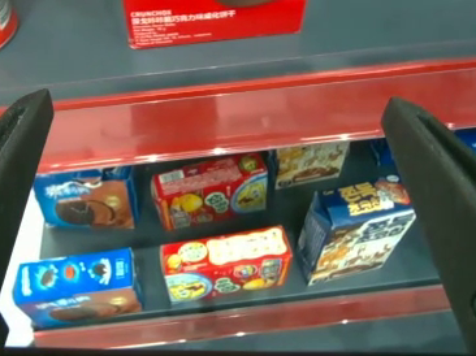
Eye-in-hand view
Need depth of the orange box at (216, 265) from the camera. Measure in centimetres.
46.0 centimetres.
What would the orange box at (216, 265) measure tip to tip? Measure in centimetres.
14.0 centimetres.
